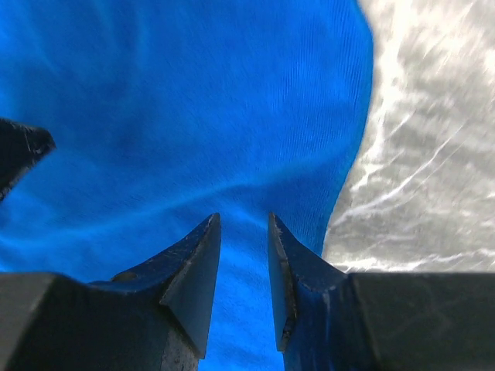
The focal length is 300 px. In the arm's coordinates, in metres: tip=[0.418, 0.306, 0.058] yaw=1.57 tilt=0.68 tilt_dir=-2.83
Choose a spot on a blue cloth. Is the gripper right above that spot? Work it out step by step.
Blue cloth: pixel (186, 110)
Spot straight below the gripper: (260, 200)
Gap right in the image ~ -0.045 m
Gap up in the image ~ 0.054 m
Image right, in the arm's axes = (cos(yaw), sin(yaw)) = (cos(1.57), sin(1.57)) = (0.001, 1.000)
Image up, in the arm's axes = (-sin(yaw), cos(yaw)) = (-1.000, 0.001)
Move = gap right * image right + gap up * image up = -0.045 * (0.001, 1.000) + 0.054 * (-1.000, 0.001) = (-0.054, -0.045) m
New position = tip + move = (0.418, 0.306) + (-0.054, -0.045) = (0.364, 0.261) m
Length of the move = sqrt((-0.054)**2 + (-0.045)**2) = 0.070 m
Lined up (within 0.02 m)? 0.070 >= 0.02, so no
